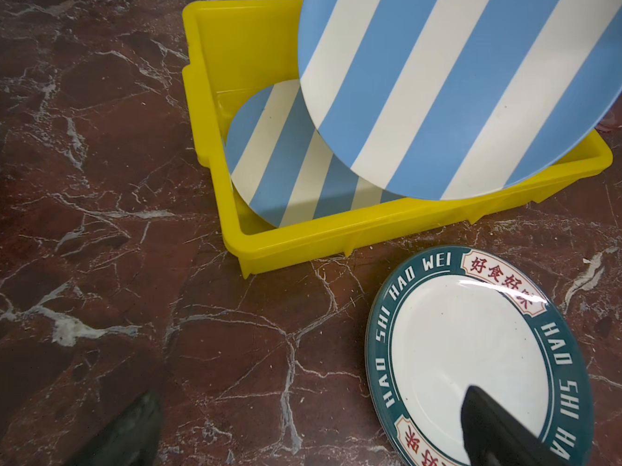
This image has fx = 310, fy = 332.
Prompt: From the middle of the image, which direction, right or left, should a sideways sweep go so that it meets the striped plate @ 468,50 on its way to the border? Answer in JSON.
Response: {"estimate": "right"}

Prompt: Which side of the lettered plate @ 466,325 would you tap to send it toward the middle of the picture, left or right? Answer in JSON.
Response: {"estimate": "right"}

